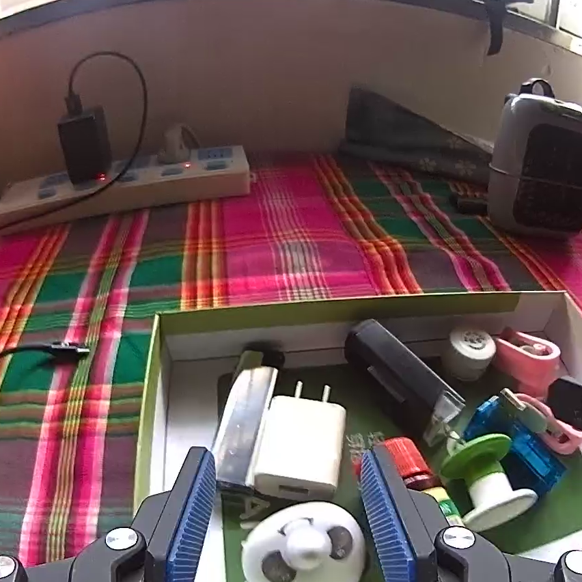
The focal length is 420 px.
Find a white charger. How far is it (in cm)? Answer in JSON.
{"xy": [300, 449], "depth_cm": 16.4}
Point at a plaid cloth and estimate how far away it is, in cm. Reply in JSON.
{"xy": [273, 253], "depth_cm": 28.6}
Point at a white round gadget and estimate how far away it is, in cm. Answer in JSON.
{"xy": [304, 554], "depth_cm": 13.2}
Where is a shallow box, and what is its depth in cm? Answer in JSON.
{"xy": [546, 302], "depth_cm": 22.3}
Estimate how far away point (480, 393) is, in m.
0.21
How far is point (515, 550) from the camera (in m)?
0.15
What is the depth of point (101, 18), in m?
0.30
